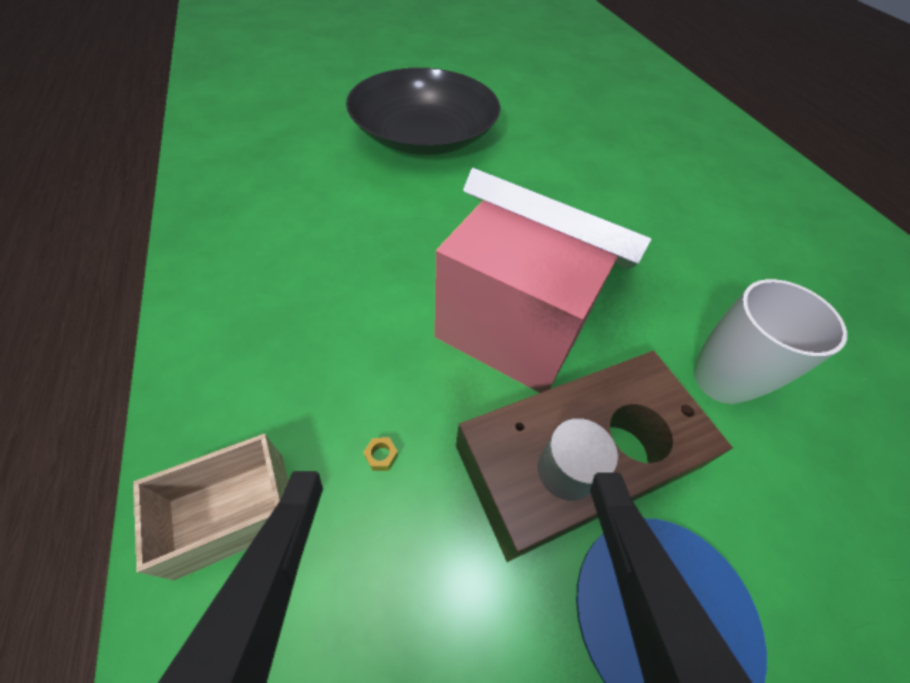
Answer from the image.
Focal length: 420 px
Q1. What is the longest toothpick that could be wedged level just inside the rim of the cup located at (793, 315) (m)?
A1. 0.06

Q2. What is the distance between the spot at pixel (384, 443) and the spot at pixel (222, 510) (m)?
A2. 0.11

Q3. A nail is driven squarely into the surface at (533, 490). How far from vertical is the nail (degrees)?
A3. 0

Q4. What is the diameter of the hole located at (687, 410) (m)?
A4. 0.01

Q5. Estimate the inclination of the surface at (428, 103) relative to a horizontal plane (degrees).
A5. 30

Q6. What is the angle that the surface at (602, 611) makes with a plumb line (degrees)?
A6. 90

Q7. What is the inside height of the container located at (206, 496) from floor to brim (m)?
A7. 0.04

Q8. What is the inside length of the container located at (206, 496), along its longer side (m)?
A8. 0.07

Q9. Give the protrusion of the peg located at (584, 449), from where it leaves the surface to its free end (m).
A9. 0.03

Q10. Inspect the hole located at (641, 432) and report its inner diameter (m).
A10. 0.04

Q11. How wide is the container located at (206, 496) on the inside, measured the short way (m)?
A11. 0.04

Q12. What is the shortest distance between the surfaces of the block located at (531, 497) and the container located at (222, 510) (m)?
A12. 0.11

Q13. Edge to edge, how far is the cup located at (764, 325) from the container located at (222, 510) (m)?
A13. 0.30

